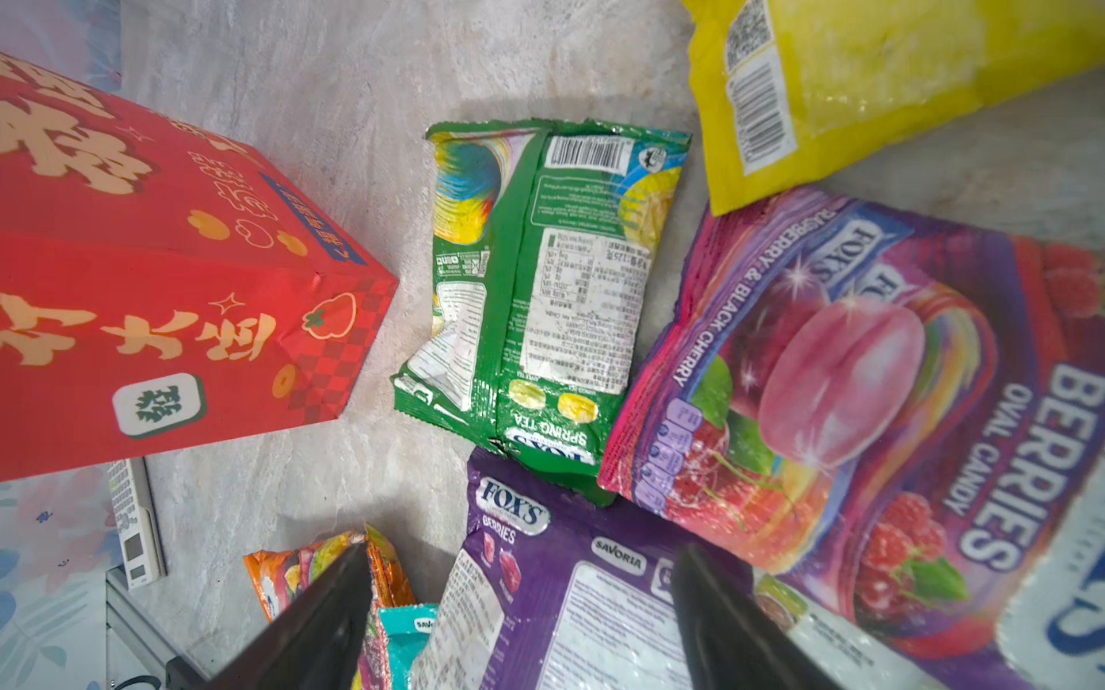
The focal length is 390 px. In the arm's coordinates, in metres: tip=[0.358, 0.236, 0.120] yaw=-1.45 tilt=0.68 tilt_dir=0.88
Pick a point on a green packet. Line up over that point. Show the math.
Green packet: at (550, 195)
Going straight down, the gripper lands at: (608, 474)
Error right in the picture ≈ -0.024 m
Error up in the picture ≈ 0.112 m
Picture right, in the arm's axes = (cos(yaw), sin(yaw)) = (cos(-1.45), sin(-1.45)) = (0.121, -0.993)
Picture up, in the arm's axes = (-sin(yaw), cos(yaw)) = (0.993, 0.121)
Move = error right × picture right + error up × picture up = -0.024 × (0.121, -0.993) + 0.112 × (0.993, 0.121) = (0.108, 0.037) m
New position = tip + move = (0.358, 0.236) + (0.108, 0.037) = (0.466, 0.273) m
Distance to move = √(0.108² + 0.037²) = 0.114 m
Lined up before moving (within 0.02 m)? 0.114 ≥ 0.02, so no
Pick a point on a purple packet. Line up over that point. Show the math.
Purple packet: at (558, 612)
Going straight down, the gripper lands at: (608, 474)
Error right in the picture ≈ -0.016 m
Error up in the picture ≈ -0.050 m
Picture right, in the arm's axes = (cos(yaw), sin(yaw)) = (cos(-1.45), sin(-1.45)) = (0.121, -0.993)
Picture up, in the arm's axes = (-sin(yaw), cos(yaw)) = (0.993, 0.121)
Move = error right × picture right + error up × picture up = -0.016 × (0.121, -0.993) + (-0.050) × (0.993, 0.121) = (-0.052, 0.010) m
New position = tip + move = (0.358, 0.236) + (-0.052, 0.010) = (0.306, 0.246) m
Distance to move = √((-0.052)² + 0.010²) = 0.053 m
Lined up before moving (within 0.02 m)? 0.053 ≥ 0.02, so no
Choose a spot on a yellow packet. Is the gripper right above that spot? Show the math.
Yellow packet: at (819, 80)
Going straight down, the gripper lands at: (608, 474)
Error right in the picture ≈ 0.070 m
Error up in the picture ≈ 0.126 m
Picture right, in the arm's axes = (cos(yaw), sin(yaw)) = (cos(-1.45), sin(-1.45)) = (0.121, -0.993)
Picture up, in the arm's axes = (-sin(yaw), cos(yaw)) = (0.993, 0.121)
Move = error right × picture right + error up × picture up = 0.070 × (0.121, -0.993) + 0.126 × (0.993, 0.121) = (0.134, -0.054) m
New position = tip + move = (0.358, 0.236) + (0.134, -0.054) = (0.492, 0.182) m
Distance to move = √(0.134² + (-0.054)²) = 0.144 m
Lined up (within 0.02 m)? 0.144 ≥ 0.02, so no
